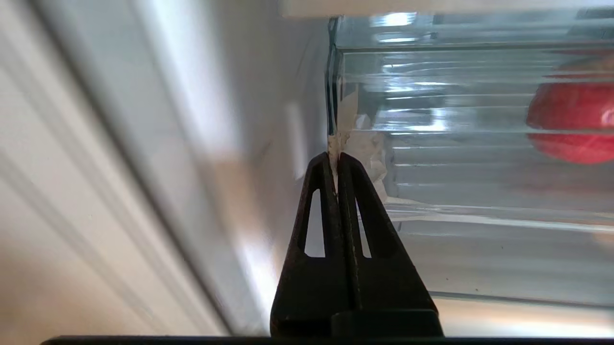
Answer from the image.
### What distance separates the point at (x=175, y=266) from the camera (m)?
The camera's distance to the point at (x=175, y=266) comes out to 0.235 m.

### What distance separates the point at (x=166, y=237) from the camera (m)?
The camera's distance to the point at (x=166, y=237) comes out to 0.214 m.

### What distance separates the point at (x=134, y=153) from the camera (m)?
The camera's distance to the point at (x=134, y=153) comes out to 0.174 m.

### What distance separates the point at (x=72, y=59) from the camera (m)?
The camera's distance to the point at (x=72, y=59) comes out to 0.141 m.

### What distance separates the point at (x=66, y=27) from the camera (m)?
The camera's distance to the point at (x=66, y=27) comes out to 0.132 m.

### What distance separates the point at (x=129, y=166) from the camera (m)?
The camera's distance to the point at (x=129, y=166) comes out to 0.177 m.

